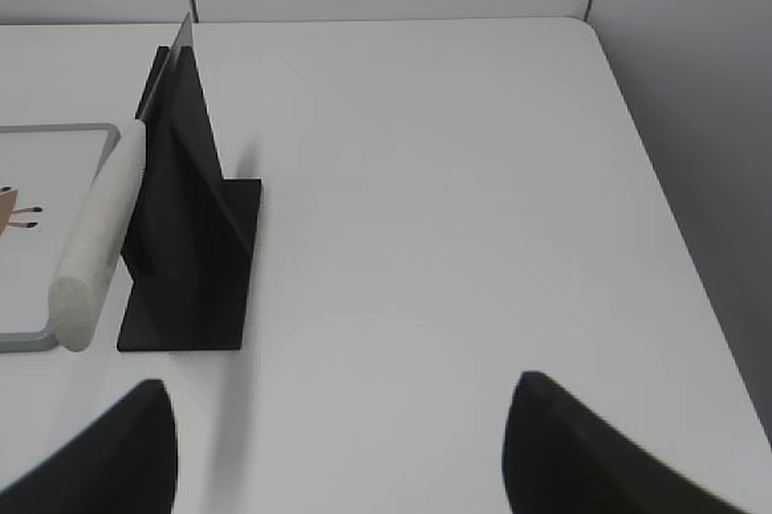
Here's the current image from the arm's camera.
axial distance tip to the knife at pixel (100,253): 6 inches
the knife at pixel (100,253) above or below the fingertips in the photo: above
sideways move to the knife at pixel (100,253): 4 inches to the left
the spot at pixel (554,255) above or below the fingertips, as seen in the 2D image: above
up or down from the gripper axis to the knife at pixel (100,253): down
